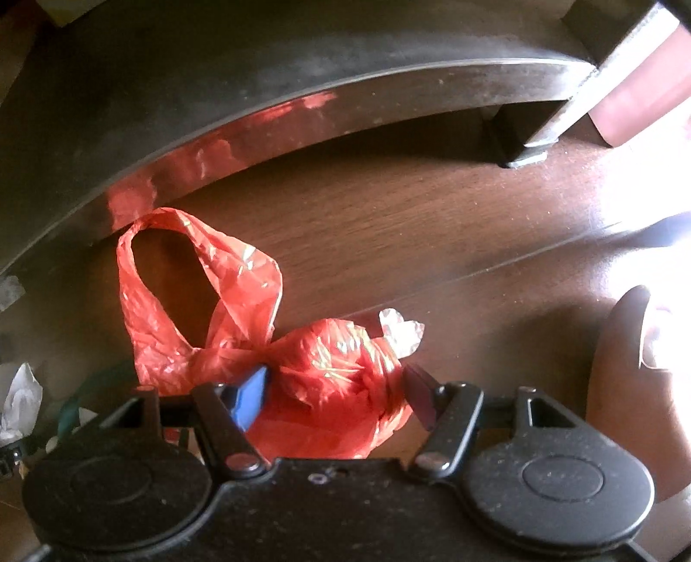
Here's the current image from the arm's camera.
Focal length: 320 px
red plastic bag (x, y) - [331, 380]
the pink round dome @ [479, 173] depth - not in view
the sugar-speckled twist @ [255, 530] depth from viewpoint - not found
pixel [510, 150] observed depth - 173 mm
